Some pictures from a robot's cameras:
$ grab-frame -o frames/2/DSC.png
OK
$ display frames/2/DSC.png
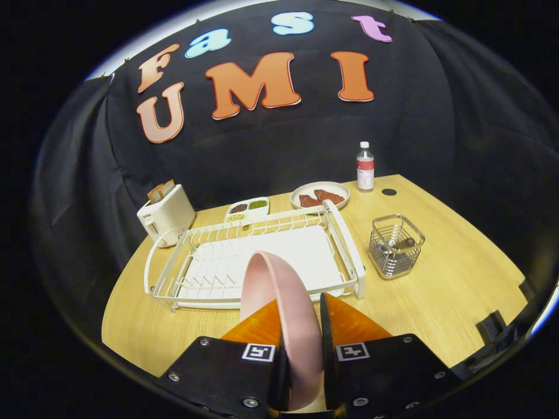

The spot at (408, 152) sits 26.8 inches from the camera.
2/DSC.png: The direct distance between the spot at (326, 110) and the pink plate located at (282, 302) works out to 29.0 inches.
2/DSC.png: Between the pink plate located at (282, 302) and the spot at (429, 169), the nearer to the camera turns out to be the pink plate located at (282, 302).
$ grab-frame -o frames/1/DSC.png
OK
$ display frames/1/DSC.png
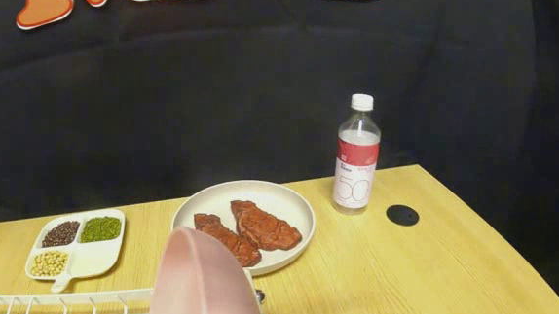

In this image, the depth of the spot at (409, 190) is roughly 21.2 inches.
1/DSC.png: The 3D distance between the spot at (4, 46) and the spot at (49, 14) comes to 4.3 inches.
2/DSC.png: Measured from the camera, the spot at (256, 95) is 22.9 inches away.
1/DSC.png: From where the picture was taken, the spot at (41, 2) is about 13.9 inches away.
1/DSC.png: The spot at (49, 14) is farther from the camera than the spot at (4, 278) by 3.1 inches.
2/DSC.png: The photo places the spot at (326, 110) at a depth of 24.3 inches.
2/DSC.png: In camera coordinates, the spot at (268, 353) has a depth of 2.4 inches.
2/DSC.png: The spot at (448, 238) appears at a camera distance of 12.4 inches.
